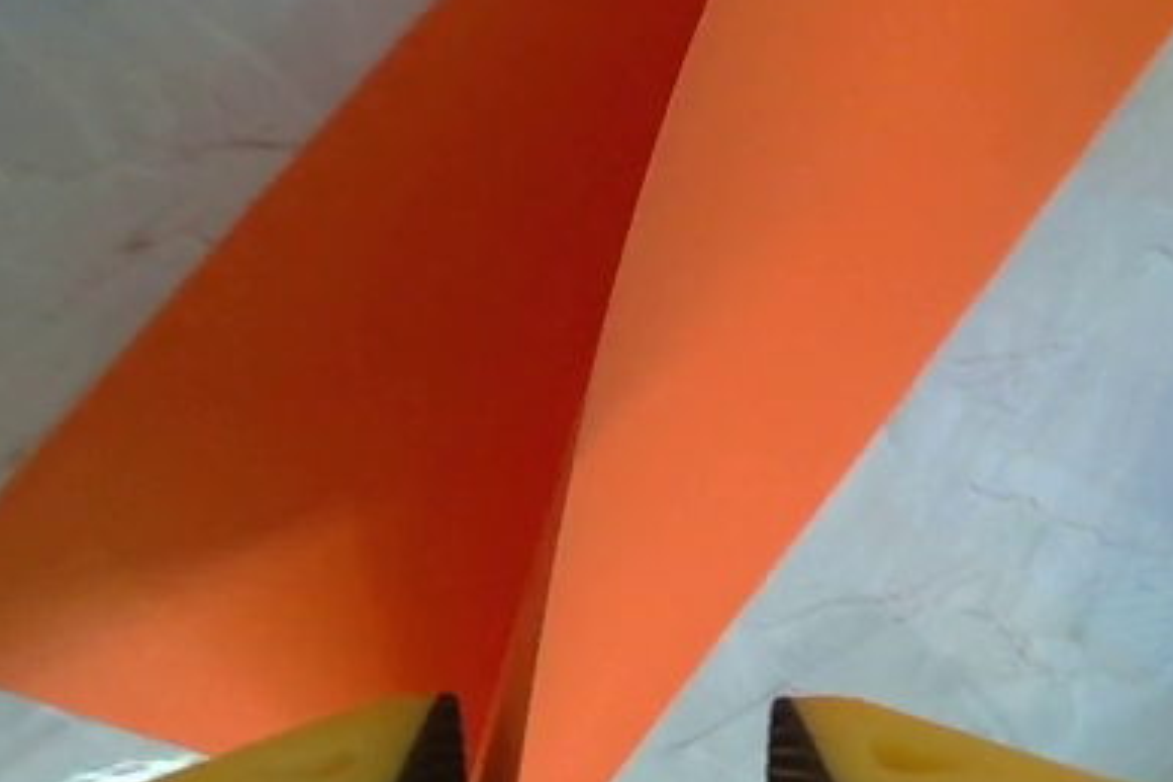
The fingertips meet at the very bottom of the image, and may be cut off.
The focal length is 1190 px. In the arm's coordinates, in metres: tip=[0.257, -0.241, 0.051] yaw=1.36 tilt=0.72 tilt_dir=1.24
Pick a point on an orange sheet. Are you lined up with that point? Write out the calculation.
Orange sheet: pixel (280, 522)
Going straight down, the gripper lands at: (378, 537)
Offset right in the picture ≈ -0.009 m
Offset up in the picture ≈ 0.006 m
Picture right, in the arm's axes = (cos(yaw), sin(yaw)) = (cos(1.36), sin(1.36)) = (0.209, 0.978)
Picture up, in the arm's axes = (-sin(yaw), cos(yaw)) = (-0.978, 0.209)
Move = offset right * picture right + offset up * picture up = -0.009 * (0.209, 0.978) + 0.006 * (-0.978, 0.209) = (-0.008, -0.008) m
New position = tip + move = (0.257, -0.241) + (-0.008, -0.008) = (0.249, -0.249) m
Distance to move = sqrt((-0.008)^2 + (-0.008)^2) = 0.011 m
Lined up (within 0.02 m)? 0.011 < 0.02, so yes
